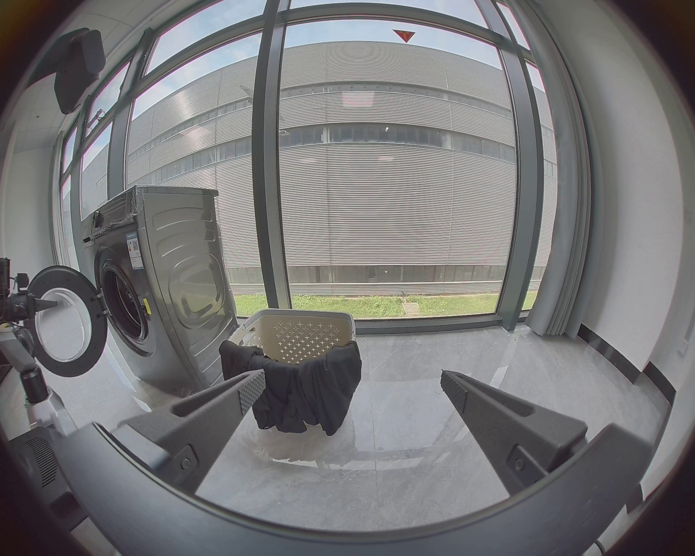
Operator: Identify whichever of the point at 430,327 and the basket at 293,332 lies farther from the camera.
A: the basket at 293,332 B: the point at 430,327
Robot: B
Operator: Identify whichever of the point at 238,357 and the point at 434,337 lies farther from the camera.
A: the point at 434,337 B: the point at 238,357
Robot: A
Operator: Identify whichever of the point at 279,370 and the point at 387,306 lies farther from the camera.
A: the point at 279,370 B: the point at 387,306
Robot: B
